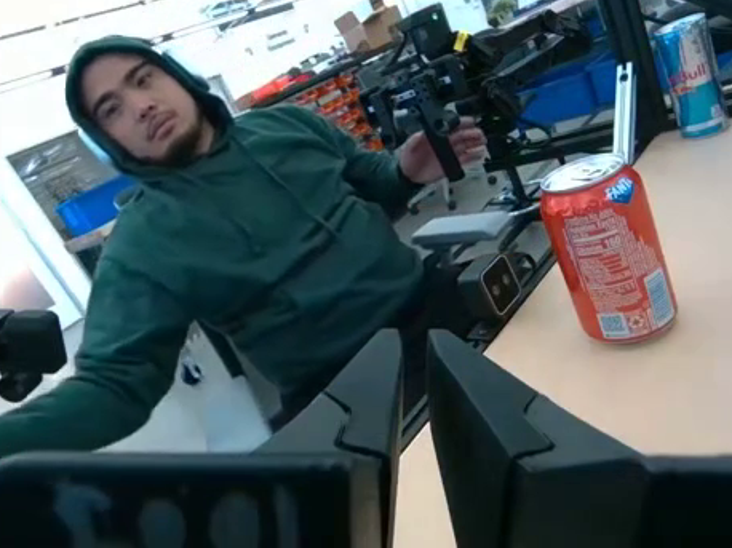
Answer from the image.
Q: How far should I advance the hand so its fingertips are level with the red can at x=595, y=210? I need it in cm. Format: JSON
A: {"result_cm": 20.4}
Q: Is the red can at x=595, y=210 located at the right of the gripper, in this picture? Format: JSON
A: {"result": true}
